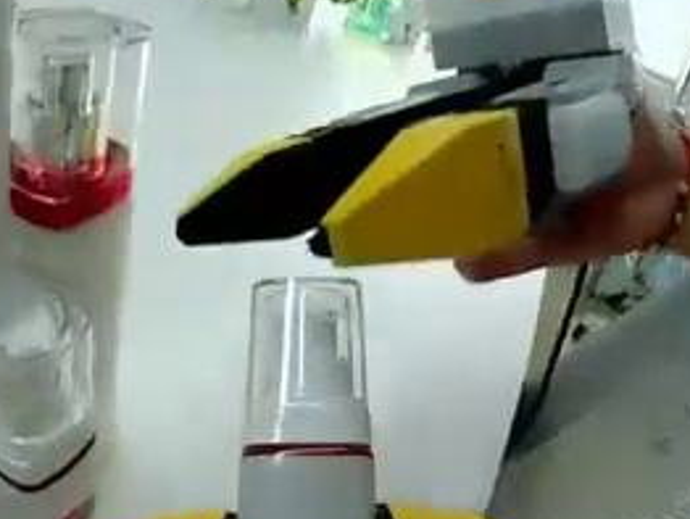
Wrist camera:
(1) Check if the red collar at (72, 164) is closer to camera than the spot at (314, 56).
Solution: Yes.
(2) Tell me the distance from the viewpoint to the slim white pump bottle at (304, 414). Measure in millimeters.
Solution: 111
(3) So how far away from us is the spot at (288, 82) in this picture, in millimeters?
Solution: 704
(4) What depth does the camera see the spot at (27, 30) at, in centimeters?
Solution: 11.0
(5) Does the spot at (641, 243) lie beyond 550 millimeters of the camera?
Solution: No.
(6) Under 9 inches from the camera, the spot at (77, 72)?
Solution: Yes.
